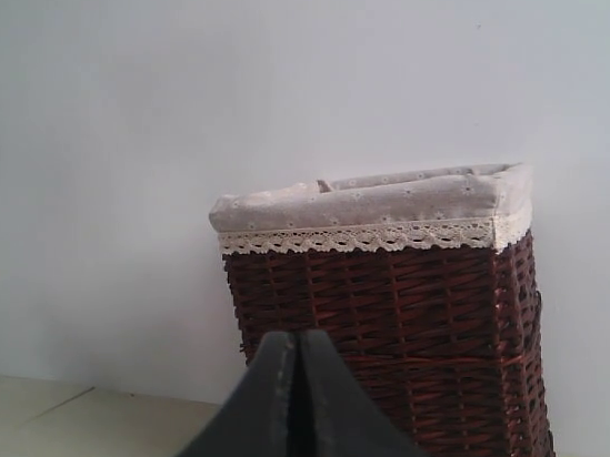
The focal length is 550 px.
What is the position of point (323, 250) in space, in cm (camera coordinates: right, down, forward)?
(1.8, 2.1, 52.7)

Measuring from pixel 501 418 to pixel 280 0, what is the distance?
22.69 inches

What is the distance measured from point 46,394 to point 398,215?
36.76 inches

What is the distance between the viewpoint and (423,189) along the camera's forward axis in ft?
1.532

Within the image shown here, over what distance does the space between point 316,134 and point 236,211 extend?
234 millimetres

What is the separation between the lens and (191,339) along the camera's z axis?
957mm

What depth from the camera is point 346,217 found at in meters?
0.504

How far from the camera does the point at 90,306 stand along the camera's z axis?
3.495 ft

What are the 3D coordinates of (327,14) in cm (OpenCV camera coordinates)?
(2.9, -28.0, 71.6)

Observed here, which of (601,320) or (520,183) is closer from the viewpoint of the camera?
(520,183)

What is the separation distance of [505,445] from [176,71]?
67.4 centimetres

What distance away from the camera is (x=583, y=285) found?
637mm

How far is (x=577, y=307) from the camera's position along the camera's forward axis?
0.646m

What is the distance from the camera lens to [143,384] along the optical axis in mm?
1046

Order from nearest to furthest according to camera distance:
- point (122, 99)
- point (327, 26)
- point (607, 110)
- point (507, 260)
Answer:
1. point (507, 260)
2. point (607, 110)
3. point (327, 26)
4. point (122, 99)

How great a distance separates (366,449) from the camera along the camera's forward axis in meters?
0.074

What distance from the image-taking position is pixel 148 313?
3.261 feet

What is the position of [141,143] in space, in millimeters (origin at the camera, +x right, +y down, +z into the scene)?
(-273, -142, 910)

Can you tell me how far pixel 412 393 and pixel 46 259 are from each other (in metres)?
0.851

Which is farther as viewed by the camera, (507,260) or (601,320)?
(601,320)

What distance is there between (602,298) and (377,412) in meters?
0.636

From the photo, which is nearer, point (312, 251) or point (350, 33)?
point (312, 251)

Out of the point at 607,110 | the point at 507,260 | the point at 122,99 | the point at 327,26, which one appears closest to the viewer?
the point at 507,260
